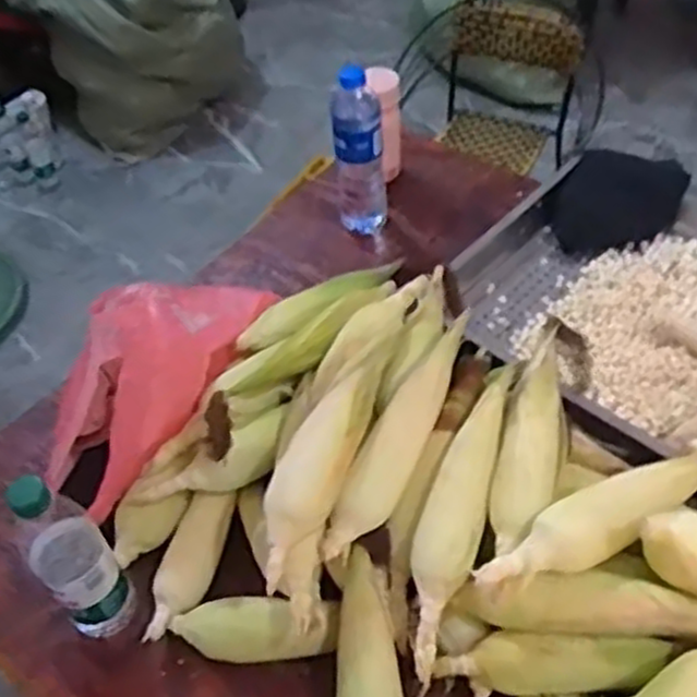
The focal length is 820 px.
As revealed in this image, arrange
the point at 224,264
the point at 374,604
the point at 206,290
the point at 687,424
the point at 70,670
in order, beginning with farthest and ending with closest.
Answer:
the point at 224,264 > the point at 206,290 > the point at 687,424 > the point at 70,670 > the point at 374,604

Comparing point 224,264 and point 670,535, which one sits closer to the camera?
point 670,535

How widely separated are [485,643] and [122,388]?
39.5 centimetres

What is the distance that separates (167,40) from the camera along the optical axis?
7.947 feet

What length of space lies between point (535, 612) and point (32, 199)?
2.34 m

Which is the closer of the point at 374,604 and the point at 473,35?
the point at 374,604

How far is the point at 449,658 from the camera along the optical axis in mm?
707

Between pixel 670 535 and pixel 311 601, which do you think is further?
pixel 311 601

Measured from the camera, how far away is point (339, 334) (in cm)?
82.7

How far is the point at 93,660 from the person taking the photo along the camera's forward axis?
79.3 cm

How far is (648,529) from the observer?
2.089 feet

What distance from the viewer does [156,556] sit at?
82.2cm

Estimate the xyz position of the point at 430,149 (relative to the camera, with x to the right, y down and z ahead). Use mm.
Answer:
(126, -306, 1273)

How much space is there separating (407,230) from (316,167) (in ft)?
0.66

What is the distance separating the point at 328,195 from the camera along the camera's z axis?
1220 millimetres

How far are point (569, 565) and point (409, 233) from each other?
61.7 centimetres

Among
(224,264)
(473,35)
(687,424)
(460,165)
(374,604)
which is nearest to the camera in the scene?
(374,604)

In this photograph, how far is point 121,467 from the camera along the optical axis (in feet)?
2.64

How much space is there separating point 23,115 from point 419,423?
216.8cm

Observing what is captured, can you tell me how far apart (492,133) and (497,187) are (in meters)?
0.82

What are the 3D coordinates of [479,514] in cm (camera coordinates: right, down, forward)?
(11.4, 14.4, 71.2)

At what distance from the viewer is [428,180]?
1.24 metres

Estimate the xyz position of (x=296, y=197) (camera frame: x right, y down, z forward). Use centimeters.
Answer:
(-7.9, -22.6, 123.4)
